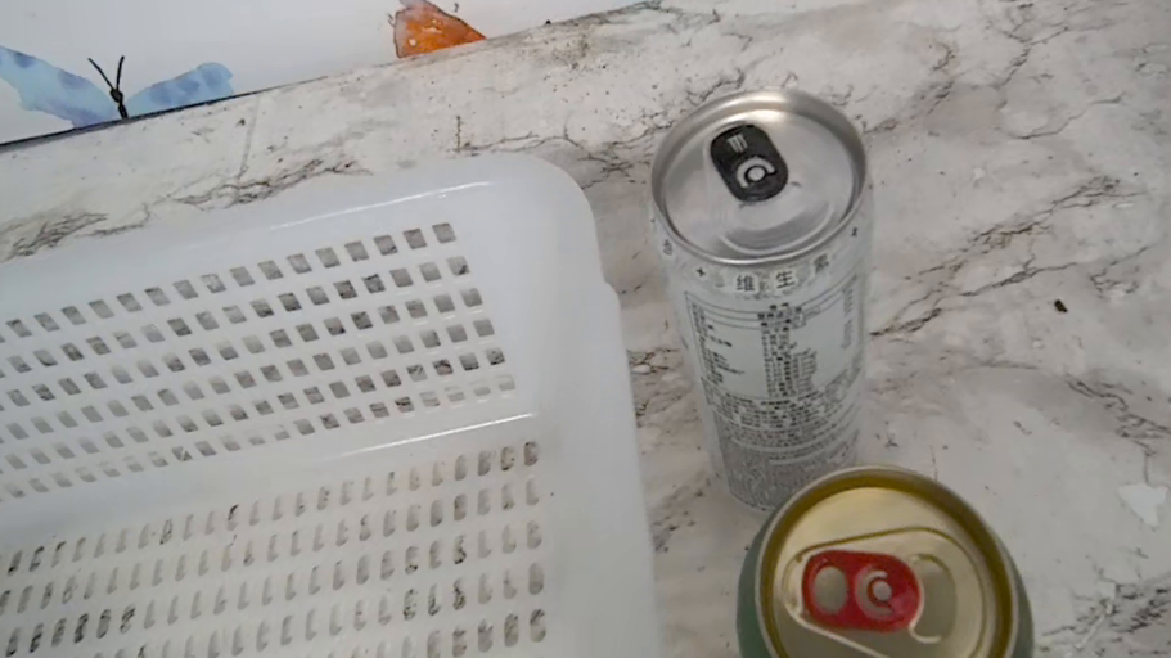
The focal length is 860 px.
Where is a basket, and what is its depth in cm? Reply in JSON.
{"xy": [80, 513], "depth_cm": 35.7}
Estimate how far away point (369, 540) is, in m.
0.33
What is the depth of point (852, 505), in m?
0.20
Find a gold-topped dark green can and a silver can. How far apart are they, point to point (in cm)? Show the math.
Gold-topped dark green can: at (886, 625), depth ≈ 18.2 cm
Silver can: at (757, 175), depth ≈ 21.2 cm
Gap across the image ≈ 9.5 cm
Depth gap = 21.2 − 18.2 = 3.0 cm
Distance = √(gap across the image² + depth gap²) = √(9.5² + 3.0²) = 10.0 cm
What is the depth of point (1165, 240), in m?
0.35
